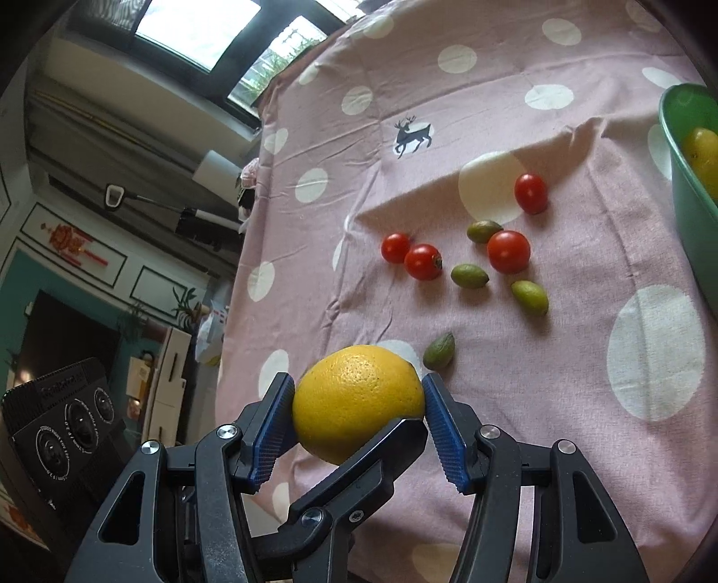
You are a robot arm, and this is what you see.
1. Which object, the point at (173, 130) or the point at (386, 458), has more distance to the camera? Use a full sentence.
Comparing how far the point at (173, 130) and the point at (386, 458) are from the camera, the farther is the point at (173, 130).
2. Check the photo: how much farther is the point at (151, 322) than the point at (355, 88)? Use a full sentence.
The point at (151, 322) sits deeper in the scene than the point at (355, 88), by 136.4 centimeters.
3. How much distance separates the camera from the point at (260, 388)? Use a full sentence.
The scene depth at the point at (260, 388) is 34.0 centimeters.
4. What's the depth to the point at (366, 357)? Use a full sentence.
Along the camera's viewing axis, the point at (366, 357) is 10.5 centimeters out.
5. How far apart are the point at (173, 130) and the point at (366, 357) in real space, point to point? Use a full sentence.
The distance from the point at (173, 130) to the point at (366, 357) is 152.1 centimeters.
